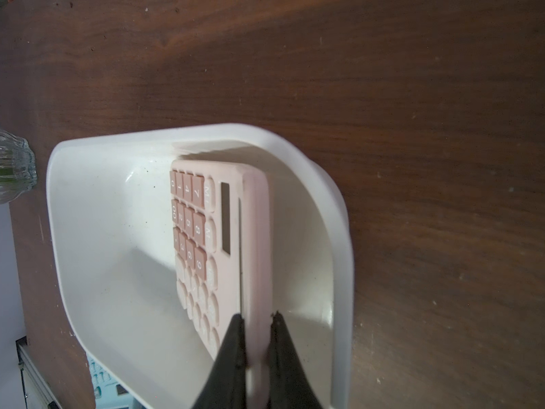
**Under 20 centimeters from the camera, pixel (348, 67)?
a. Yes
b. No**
a

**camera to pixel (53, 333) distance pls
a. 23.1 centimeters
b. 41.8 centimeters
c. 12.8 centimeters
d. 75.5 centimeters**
b

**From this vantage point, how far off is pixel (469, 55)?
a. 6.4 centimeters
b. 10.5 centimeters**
b

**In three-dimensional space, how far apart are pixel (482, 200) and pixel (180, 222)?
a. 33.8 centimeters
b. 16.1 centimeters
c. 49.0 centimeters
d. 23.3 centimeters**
b

